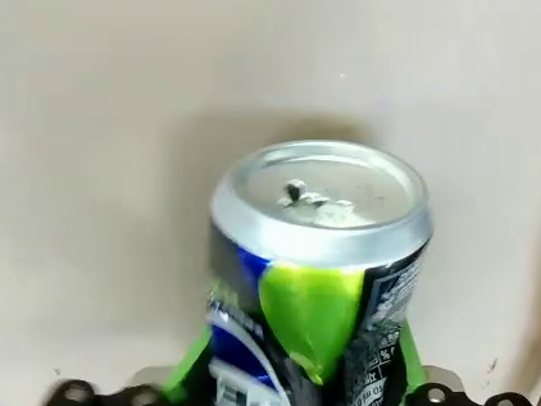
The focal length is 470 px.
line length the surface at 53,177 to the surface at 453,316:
15.2 cm
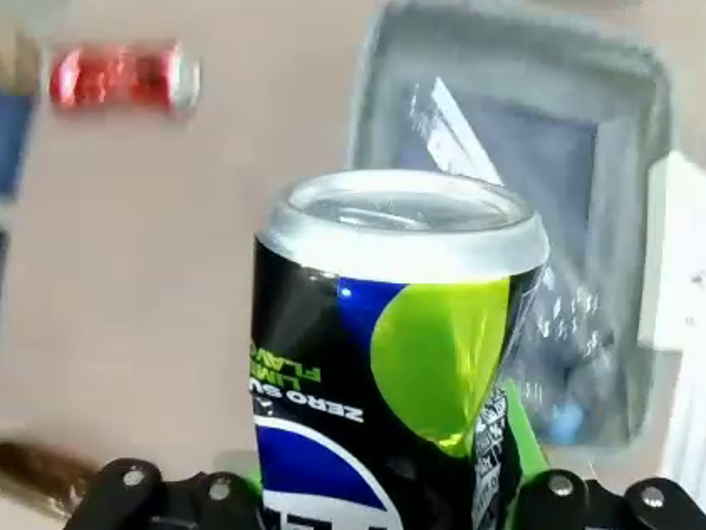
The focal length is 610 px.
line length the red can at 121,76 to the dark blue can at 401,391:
44.1 cm
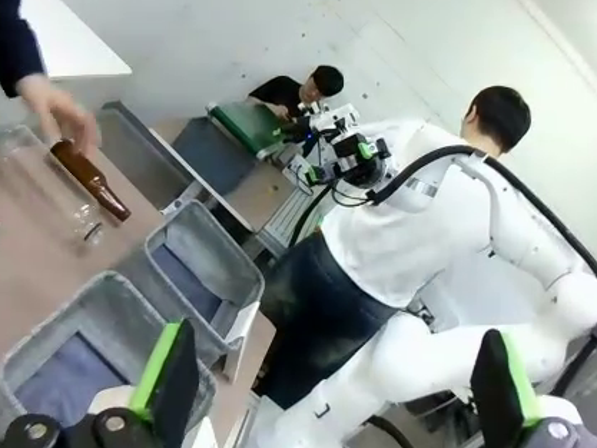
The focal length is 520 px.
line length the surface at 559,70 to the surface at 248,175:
203.8 cm
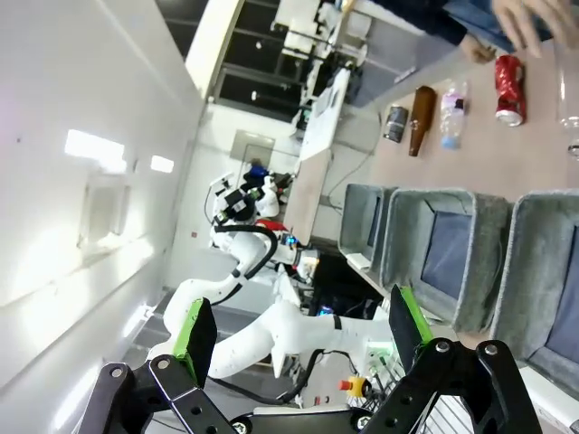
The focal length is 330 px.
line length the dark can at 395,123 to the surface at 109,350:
374.4 cm
